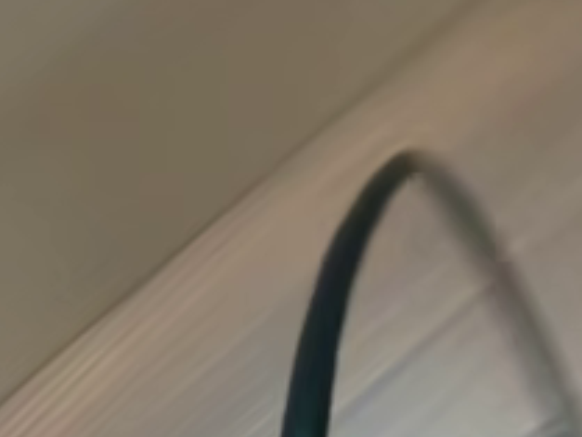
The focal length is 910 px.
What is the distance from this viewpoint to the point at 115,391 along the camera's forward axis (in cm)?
60.8

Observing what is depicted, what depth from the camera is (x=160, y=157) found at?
0.575 m

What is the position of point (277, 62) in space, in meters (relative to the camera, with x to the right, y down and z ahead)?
(-0.008, -0.100, 0.582)

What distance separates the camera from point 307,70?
23.72 inches

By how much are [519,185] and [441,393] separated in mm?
147

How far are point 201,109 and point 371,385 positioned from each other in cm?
20.0

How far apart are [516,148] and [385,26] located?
0.123 m

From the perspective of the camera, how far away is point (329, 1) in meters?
0.575

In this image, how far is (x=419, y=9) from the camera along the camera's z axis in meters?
0.631

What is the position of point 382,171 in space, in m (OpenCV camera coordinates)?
(0.064, -0.033, 0.621)

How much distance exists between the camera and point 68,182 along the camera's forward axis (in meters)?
0.543

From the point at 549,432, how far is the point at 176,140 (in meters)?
0.285

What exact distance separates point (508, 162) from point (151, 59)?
24.0 centimetres

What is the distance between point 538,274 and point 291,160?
0.644 feet

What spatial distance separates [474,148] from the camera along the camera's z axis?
0.605 meters

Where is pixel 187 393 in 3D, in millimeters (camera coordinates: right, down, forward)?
(-66, 114, 589)

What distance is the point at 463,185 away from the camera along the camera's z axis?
0.594 meters

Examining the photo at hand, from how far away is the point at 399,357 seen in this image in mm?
554
